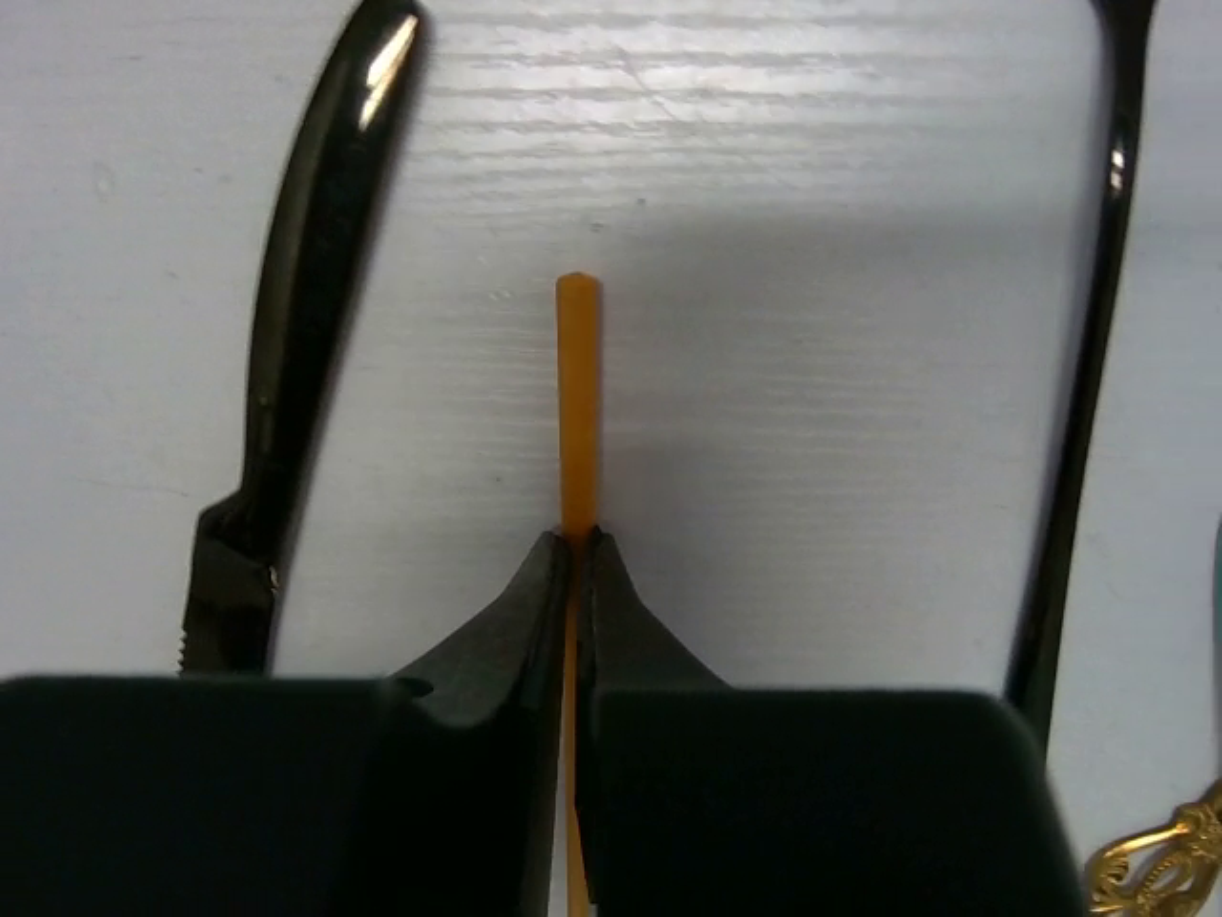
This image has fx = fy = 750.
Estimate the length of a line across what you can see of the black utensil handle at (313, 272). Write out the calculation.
True size ~ 1.8 cm
Edge pixels: (263, 259), (356, 284)
Size in the image = sqrt((356 - 263)**2 + (284 - 259)**2) = 96 px
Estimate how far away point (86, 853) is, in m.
0.03
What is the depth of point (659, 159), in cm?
12.5
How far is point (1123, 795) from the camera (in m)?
0.16
